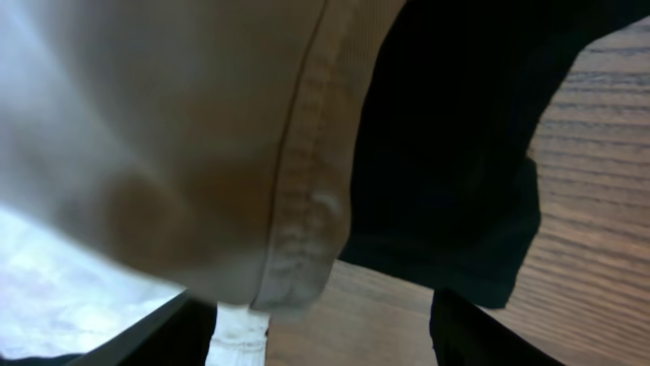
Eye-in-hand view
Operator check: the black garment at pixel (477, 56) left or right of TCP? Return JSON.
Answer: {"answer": "right"}
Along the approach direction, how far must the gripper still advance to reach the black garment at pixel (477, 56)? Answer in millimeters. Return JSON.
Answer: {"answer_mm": 46}
